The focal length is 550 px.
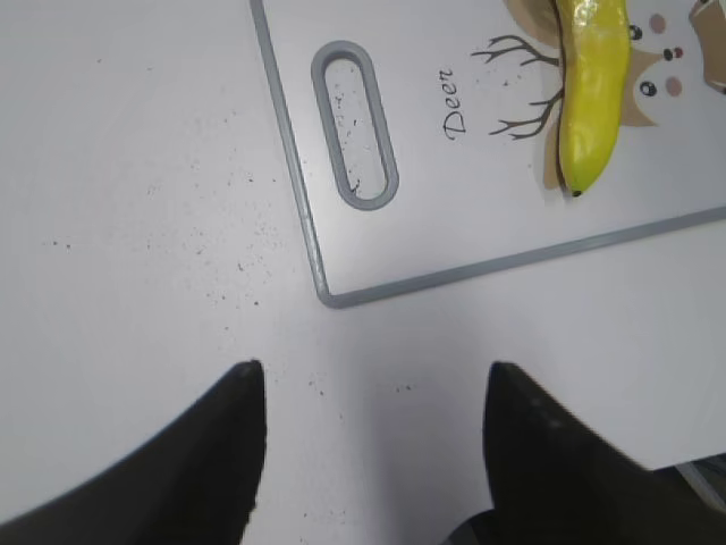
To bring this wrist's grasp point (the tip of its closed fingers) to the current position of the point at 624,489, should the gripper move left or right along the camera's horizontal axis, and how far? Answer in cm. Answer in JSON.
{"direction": "right", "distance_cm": 3.1}

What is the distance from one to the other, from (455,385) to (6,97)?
0.347 m

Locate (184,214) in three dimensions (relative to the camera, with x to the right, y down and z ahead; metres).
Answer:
(-0.119, -0.027, 0.364)

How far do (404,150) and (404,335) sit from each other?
4.71 inches

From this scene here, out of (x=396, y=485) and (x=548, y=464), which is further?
(x=396, y=485)

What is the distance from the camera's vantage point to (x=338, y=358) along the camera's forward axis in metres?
0.361

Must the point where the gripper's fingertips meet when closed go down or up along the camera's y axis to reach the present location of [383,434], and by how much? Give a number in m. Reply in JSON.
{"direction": "down", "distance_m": 0.082}

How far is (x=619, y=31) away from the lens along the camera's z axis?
0.320m

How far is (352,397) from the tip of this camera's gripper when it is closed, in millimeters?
247

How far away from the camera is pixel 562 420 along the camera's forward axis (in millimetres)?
92

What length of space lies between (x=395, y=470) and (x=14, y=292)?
0.271m

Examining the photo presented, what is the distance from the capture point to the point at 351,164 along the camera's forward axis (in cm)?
36.1

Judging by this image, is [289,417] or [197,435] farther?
[289,417]

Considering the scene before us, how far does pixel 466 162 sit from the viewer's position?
0.356 meters

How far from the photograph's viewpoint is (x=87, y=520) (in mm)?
64

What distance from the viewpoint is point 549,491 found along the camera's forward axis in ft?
0.275

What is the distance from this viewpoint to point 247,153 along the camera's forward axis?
0.364m

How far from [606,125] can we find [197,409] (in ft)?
0.990

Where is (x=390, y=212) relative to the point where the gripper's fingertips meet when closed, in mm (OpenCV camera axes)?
(13, -60, 237)

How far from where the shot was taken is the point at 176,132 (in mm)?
365

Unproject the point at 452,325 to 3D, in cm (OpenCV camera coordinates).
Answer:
(5.5, 4.5, 36.1)

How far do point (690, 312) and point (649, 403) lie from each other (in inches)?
2.51

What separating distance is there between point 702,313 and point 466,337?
151 mm

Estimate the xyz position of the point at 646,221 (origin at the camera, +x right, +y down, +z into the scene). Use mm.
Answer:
(176, -22, 354)
